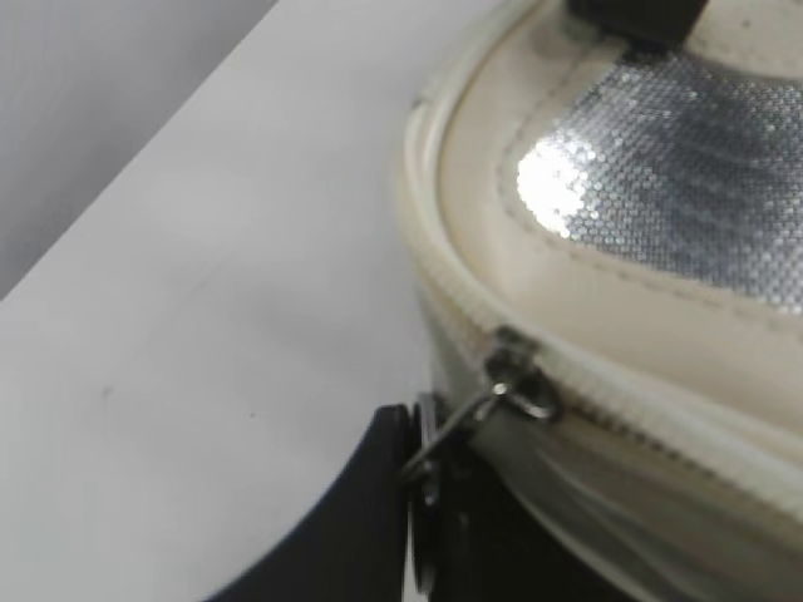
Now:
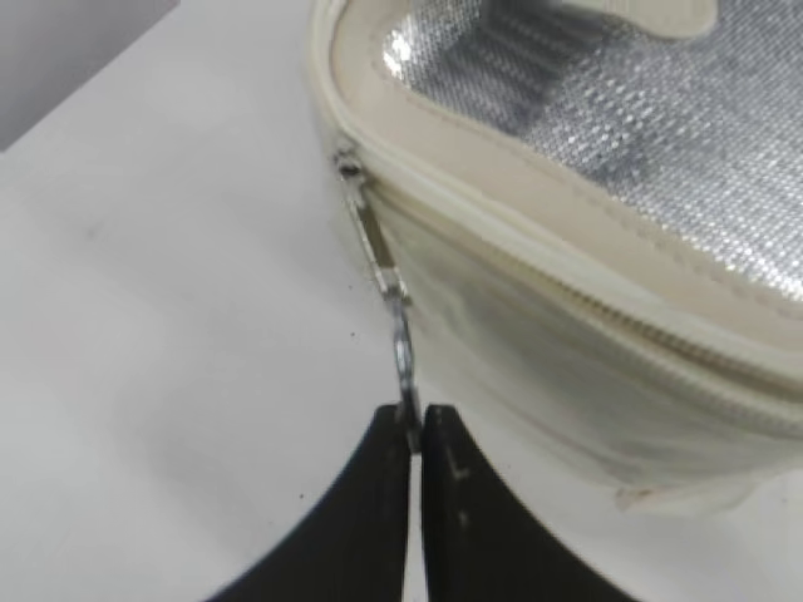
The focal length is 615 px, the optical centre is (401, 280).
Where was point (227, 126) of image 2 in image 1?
[249, 245]
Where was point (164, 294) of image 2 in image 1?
[200, 463]
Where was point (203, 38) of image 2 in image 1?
[209, 149]
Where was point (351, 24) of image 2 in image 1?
[462, 154]
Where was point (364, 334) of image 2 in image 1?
hidden
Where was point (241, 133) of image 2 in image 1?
[266, 251]
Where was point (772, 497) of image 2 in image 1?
out of view
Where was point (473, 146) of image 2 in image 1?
[722, 333]
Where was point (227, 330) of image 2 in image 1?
[283, 504]
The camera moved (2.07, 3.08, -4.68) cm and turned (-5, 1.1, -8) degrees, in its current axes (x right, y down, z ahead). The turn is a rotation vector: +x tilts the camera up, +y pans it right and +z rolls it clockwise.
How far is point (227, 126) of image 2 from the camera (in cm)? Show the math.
Same point in image 1: (249, 245)
Lens distortion: small
With the camera's turn undone = (249, 245) rotated by (5, -1.1, 8) degrees = (245, 169)
Parallax in y = 169 - 126 = 43 px
Pixels from centre = 169 - 280 = -111 px
Depth = (focal length × move down - pixels from centre × move ahead) / parallax = (615 × 3.08 - (-111) × (-4.68)) / 43 = (1894.2 - 519.48) / 43 = 1374.72 / 43 = 32.0 cm
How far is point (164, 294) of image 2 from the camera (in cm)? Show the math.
Same point in image 1: (200, 463)
Lens distortion: small
With the camera's turn undone = (200, 463) rotated by (5, -1.1, 8) degrees = (171, 377)
Parallax in y = 377 - 294 = 83 px
Pixels from centre = 377 - 280 = 97 px
Depth = (focal length × move down - pixels from centre × move ahead) / parallax = (615 × 3.08 - 97 × (-4.68)) / 83 = (1894.2 - (-453.96)) / 83 = 2348.16 / 83 = 28.3 cm
